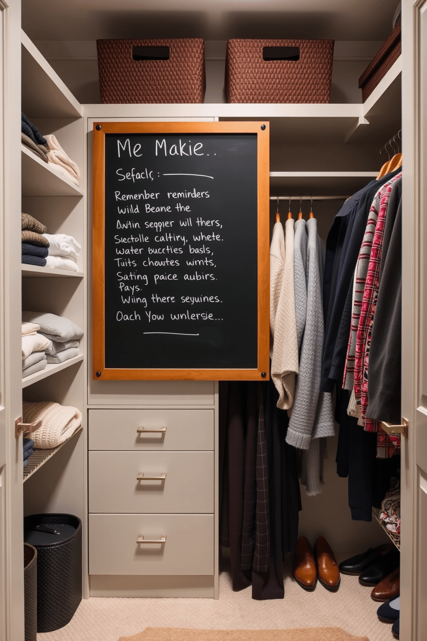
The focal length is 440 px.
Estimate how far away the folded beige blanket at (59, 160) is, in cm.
160.4
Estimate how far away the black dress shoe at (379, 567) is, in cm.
194.6
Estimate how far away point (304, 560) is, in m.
1.96
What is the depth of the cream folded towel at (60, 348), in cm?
161.7
